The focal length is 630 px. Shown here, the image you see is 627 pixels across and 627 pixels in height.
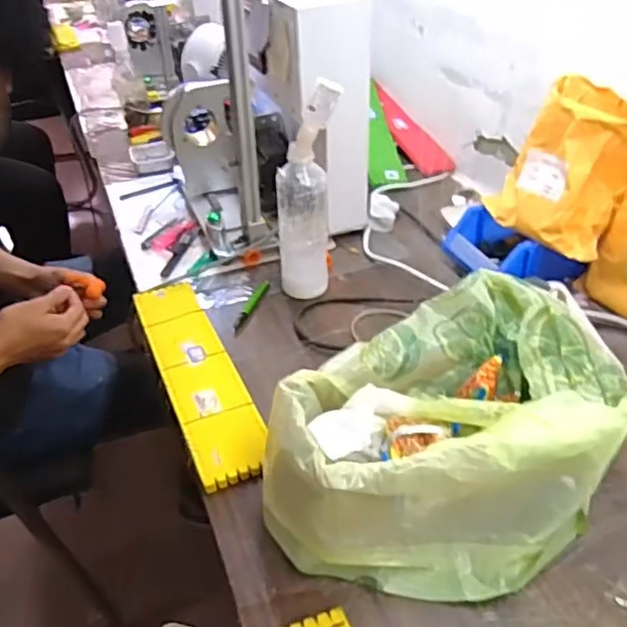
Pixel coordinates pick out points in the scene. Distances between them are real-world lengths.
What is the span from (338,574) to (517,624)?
141 millimetres

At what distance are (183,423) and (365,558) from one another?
9.50 inches

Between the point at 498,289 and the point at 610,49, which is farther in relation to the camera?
the point at 610,49

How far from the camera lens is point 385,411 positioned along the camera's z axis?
0.58m

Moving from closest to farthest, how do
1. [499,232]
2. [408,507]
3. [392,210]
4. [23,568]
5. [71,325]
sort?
1. [408,507]
2. [71,325]
3. [499,232]
4. [392,210]
5. [23,568]

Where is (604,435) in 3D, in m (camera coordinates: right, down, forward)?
(0.235, 0.099, 0.536)

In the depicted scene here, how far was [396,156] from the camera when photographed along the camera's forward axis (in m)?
1.15

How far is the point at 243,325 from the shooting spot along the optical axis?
32.32 inches

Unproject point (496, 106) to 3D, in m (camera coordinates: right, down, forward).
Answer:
(0.281, -0.322, 0.993)

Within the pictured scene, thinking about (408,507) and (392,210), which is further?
(392,210)

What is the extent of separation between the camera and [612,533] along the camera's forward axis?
57.8 centimetres

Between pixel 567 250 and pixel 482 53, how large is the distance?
391 mm

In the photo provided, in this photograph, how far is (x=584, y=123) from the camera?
29.50 inches

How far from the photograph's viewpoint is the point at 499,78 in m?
0.97

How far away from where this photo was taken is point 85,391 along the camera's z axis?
34.75 inches

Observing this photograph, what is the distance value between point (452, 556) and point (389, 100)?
0.98 meters

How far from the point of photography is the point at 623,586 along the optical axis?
1.770 ft

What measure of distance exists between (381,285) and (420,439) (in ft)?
1.21

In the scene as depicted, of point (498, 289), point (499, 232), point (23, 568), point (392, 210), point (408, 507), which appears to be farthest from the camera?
point (23, 568)

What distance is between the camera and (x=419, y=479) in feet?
1.66

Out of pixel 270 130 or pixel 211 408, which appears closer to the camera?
pixel 211 408

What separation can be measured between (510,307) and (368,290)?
0.29 metres

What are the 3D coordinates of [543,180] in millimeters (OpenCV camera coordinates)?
(280, -165, 795)
